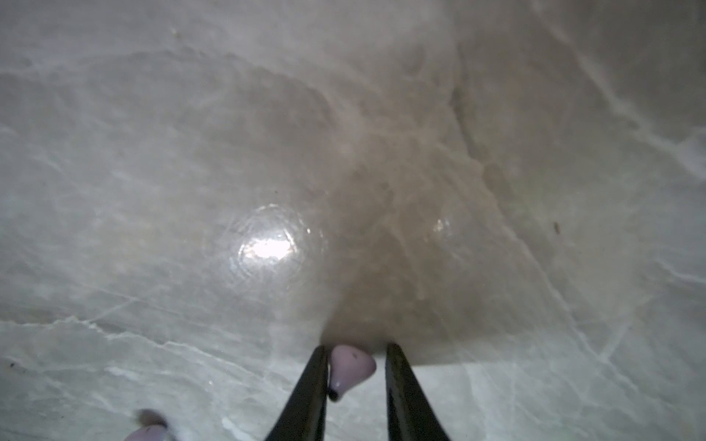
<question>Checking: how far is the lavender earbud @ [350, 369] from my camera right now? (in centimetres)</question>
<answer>I'd estimate 9 centimetres.</answer>
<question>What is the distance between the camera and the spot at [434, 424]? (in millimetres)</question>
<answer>I'd say 61 millimetres.</answer>
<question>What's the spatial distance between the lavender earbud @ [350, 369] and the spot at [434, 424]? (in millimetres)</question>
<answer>Just about 35 millimetres.</answer>
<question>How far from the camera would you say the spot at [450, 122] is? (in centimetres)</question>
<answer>6 centimetres or so.</answer>
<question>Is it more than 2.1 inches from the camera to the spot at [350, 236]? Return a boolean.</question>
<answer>true</answer>
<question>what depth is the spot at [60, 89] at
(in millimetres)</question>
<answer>Looks like 65 millimetres.</answer>
